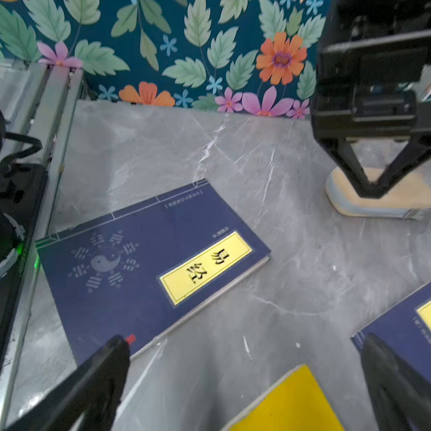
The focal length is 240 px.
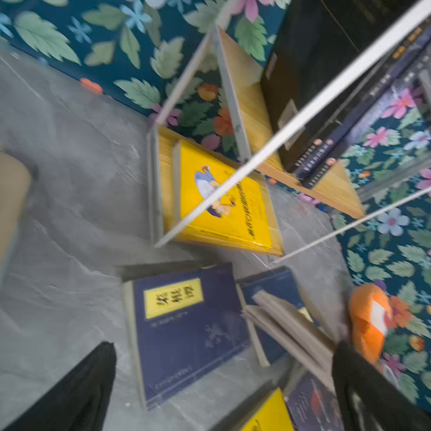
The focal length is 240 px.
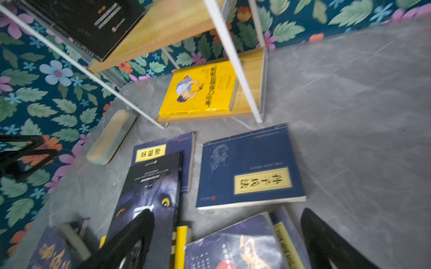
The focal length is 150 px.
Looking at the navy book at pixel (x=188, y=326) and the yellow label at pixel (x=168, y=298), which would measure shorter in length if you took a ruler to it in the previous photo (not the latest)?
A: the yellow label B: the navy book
A
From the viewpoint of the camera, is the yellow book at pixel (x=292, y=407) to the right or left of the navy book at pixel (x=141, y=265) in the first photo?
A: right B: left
A
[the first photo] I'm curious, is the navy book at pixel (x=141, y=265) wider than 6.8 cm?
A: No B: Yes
B
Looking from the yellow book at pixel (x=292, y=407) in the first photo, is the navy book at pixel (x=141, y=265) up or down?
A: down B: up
B
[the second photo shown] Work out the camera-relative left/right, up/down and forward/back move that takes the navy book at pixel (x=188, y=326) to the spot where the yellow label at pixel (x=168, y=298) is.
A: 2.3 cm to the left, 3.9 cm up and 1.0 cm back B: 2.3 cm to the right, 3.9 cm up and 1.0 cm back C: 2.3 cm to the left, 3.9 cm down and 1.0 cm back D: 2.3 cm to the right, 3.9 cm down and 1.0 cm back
A
